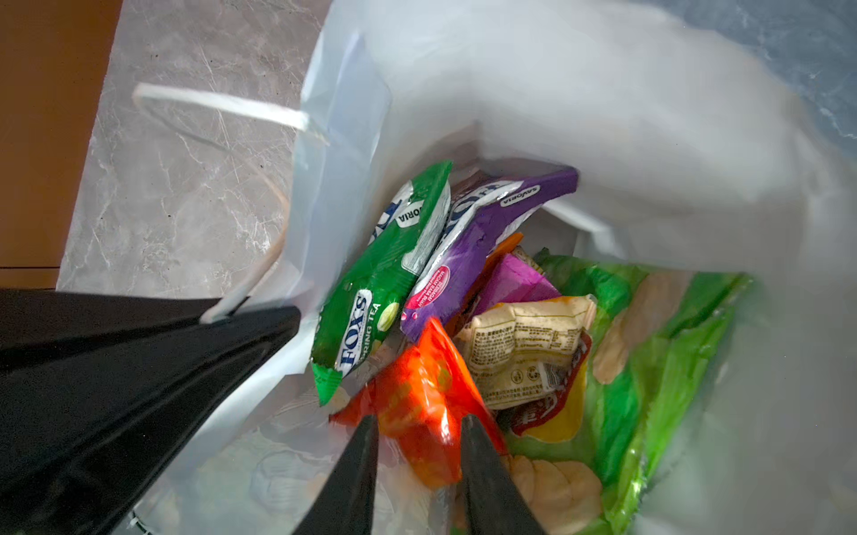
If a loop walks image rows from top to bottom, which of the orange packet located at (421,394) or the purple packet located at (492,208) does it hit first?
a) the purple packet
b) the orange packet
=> a
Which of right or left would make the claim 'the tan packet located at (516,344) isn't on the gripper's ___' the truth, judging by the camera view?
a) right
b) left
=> b
